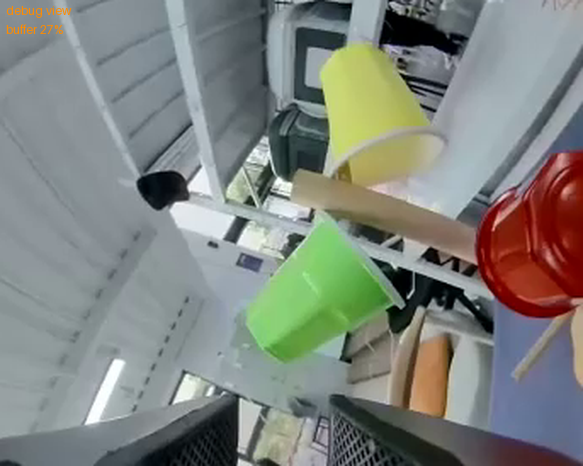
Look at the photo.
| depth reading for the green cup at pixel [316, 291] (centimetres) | 12.8 |
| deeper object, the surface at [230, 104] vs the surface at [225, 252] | surface at [225, 252] |
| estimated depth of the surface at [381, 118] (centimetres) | 13.1 |
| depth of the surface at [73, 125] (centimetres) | 146.4 |
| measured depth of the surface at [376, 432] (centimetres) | 6.5 |
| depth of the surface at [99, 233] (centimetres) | 197.8 |
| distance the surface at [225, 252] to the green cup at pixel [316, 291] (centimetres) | 468.1 |
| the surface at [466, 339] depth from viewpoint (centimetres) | 89.4 |
